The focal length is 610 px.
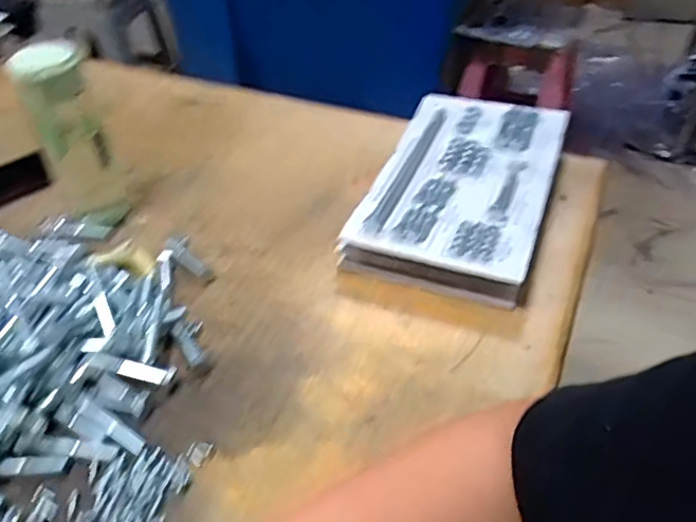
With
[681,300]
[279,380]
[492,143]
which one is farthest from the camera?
[681,300]

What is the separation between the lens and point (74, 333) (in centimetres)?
55.4

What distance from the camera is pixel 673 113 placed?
7.034 feet

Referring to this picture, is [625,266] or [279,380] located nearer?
[279,380]

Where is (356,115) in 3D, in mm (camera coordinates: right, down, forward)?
(13, -217, 911)

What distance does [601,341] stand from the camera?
1.506 metres

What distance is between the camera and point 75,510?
1.502 feet

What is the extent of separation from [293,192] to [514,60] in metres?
1.306

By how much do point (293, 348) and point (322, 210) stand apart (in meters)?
0.236

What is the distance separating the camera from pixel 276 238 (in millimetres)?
709

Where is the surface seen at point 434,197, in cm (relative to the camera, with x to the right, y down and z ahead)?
(9.5, -7.0, 67.0)

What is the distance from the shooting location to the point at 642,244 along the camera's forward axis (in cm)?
178.8

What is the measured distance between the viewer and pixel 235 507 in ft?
1.533

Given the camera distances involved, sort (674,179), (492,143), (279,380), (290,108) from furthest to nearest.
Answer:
(674,179), (290,108), (492,143), (279,380)

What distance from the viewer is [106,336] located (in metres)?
0.552

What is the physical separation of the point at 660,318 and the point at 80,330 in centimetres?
147.1

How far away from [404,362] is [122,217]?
1.279 feet

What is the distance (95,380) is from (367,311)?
10.14 inches

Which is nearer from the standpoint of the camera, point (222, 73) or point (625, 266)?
point (625, 266)

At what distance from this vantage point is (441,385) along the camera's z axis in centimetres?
54.0

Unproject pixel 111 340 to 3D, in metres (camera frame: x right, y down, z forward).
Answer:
(-0.213, 0.072, 0.550)

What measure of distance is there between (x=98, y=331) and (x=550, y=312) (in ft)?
1.433
